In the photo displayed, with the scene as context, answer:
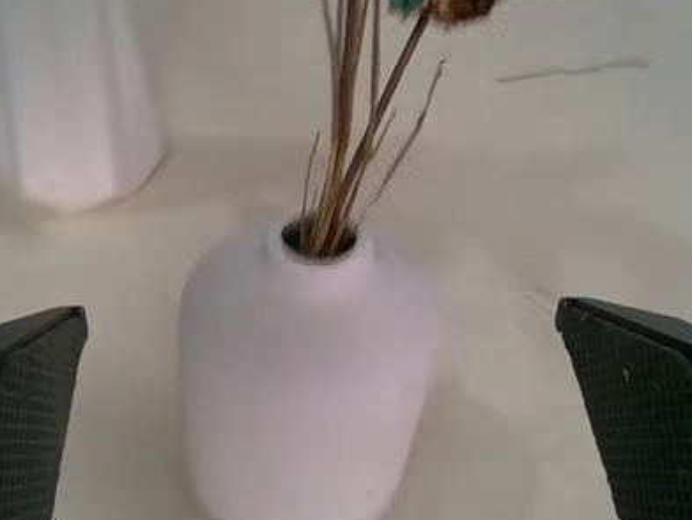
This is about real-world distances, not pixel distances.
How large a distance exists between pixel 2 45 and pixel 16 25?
12mm

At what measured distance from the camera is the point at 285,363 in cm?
16.5

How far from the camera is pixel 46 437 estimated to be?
8.3 cm

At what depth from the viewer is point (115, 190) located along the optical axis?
0.311 metres

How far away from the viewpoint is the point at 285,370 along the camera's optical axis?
0.165 m

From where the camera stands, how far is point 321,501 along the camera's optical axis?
0.629 feet

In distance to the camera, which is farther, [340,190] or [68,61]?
[68,61]

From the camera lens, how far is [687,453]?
77 mm

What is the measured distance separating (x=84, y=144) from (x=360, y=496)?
192 millimetres

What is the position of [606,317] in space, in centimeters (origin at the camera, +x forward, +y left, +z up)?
(9.6, -3.4, -0.8)

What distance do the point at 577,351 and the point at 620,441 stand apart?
1.6 centimetres

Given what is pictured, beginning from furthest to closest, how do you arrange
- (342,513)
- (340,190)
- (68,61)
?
(68,61)
(342,513)
(340,190)

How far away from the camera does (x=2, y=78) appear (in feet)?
0.898

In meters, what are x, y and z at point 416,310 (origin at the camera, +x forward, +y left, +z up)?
(0.176, -0.017, -0.012)

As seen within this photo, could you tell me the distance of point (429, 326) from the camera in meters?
0.181

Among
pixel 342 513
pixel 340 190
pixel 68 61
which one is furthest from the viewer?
pixel 68 61

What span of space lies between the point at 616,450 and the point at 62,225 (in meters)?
0.268

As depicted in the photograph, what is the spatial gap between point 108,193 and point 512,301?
0.599 feet

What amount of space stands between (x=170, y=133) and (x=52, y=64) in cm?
9.6

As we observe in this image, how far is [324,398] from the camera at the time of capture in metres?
0.170

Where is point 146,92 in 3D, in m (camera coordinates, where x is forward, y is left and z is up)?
(0.308, 0.090, 0.075)

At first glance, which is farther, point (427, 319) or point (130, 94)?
point (130, 94)

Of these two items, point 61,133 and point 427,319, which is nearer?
point 427,319
